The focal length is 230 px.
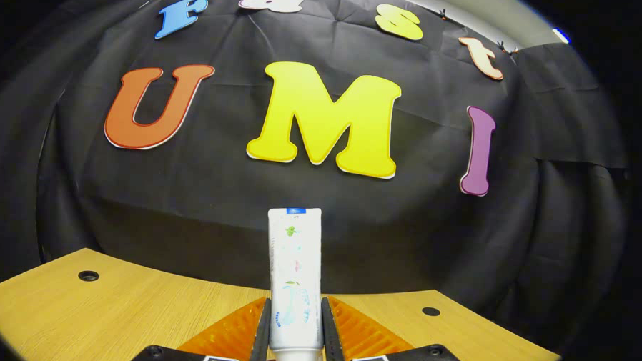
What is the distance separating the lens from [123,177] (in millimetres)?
372

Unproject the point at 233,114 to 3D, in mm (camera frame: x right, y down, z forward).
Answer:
(-186, -168, 456)

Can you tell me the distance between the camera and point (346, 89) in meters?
0.50

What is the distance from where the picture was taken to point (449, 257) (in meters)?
0.55

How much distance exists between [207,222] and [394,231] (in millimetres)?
420

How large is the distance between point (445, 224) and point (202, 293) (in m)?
0.62

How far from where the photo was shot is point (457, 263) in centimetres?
55.3

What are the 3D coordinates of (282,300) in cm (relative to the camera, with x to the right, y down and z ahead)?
(-1.9, 6.9, 10.0)

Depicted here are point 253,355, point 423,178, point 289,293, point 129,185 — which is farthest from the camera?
point 423,178

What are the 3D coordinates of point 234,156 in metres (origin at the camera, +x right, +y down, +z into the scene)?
(-0.176, -0.060, 0.447)

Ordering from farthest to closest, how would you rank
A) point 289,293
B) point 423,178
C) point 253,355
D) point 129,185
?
point 423,178 → point 129,185 → point 289,293 → point 253,355

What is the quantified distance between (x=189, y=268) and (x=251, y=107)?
0.43 m

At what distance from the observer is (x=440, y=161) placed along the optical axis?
52.9cm

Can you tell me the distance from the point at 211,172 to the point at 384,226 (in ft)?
1.32

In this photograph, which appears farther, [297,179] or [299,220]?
[297,179]

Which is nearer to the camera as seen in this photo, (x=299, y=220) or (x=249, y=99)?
(x=299, y=220)

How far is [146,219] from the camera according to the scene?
0.38 m

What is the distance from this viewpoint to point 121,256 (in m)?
0.36

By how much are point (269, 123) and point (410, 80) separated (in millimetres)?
399

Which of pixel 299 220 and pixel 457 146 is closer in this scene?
pixel 299 220

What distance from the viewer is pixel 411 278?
0.55 meters

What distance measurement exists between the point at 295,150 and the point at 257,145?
0.08 meters

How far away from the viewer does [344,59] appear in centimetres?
51.0
